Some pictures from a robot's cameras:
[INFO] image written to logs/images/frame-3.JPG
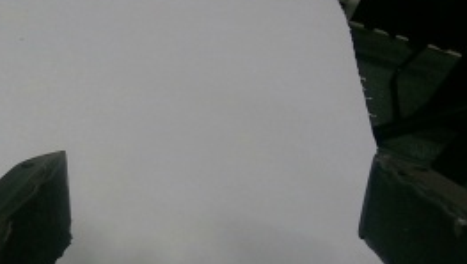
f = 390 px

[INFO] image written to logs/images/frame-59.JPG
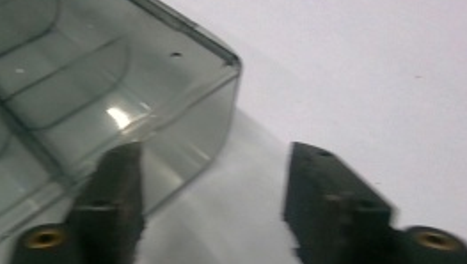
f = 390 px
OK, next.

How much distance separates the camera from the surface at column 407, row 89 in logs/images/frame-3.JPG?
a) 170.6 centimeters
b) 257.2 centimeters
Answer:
a)
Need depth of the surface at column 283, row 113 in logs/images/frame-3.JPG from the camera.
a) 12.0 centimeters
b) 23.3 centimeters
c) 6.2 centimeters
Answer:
b)
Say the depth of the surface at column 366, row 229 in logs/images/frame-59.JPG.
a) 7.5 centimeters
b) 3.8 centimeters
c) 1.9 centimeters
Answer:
a)
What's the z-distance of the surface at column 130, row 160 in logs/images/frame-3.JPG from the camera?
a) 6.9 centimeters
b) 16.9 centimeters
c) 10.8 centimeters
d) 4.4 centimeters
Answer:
b)
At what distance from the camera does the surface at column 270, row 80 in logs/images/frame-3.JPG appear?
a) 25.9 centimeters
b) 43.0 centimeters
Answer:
a)
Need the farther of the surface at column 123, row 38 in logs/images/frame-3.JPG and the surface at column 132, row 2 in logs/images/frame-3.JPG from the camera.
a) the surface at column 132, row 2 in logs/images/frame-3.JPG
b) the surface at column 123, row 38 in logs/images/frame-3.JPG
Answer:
a)
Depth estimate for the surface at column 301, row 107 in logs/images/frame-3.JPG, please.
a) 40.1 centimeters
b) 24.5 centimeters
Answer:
b)
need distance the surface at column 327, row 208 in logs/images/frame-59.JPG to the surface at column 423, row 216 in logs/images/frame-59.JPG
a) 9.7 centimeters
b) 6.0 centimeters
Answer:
a)
